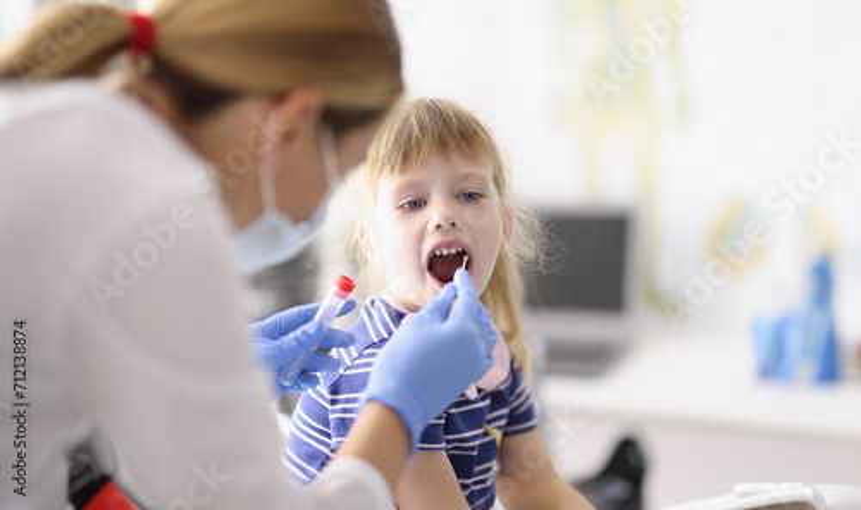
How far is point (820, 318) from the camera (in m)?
2.46
